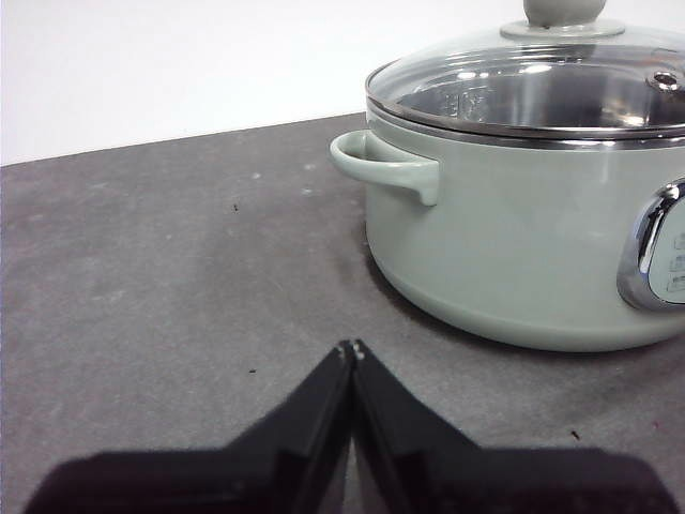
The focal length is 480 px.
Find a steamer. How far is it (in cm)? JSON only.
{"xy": [514, 237], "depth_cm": 24.0}
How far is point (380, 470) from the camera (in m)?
0.084
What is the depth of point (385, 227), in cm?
30.6
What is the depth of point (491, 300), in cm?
26.4
